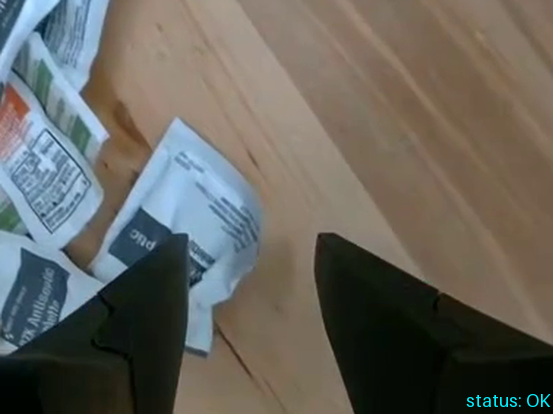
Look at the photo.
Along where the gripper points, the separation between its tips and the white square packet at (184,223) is 2.6 cm.
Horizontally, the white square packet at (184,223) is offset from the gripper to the left.
